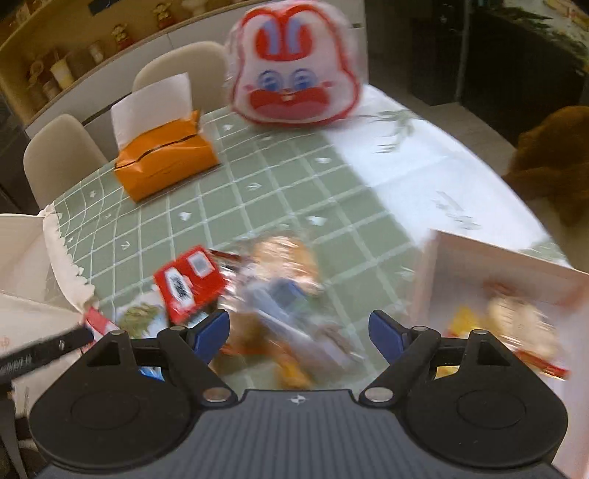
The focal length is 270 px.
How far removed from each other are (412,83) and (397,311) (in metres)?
2.316

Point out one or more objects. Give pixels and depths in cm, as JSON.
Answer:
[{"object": "white box", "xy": [508, 258], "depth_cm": 17.9}, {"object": "small red packet", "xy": [189, 284], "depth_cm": 24.0}]

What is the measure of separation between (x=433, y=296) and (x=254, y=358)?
0.175m

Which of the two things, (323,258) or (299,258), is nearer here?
(299,258)

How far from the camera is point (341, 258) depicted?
0.901 feet

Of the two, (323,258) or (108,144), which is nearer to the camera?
(323,258)

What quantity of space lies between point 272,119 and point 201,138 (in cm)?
11.8

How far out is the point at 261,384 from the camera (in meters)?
0.218

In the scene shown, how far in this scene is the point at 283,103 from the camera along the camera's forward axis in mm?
375

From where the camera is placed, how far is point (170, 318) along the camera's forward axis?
0.233 m

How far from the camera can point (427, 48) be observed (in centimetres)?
151.4

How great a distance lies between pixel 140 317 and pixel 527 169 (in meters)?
0.755

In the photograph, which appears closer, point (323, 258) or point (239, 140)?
point (323, 258)

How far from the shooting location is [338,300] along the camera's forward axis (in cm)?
25.1

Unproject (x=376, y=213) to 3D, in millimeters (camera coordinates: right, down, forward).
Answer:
(88, -40, 299)

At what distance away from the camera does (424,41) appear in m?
1.487

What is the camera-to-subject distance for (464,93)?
1695 mm

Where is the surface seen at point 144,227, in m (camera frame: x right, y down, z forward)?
(-0.220, -0.031, 0.348)
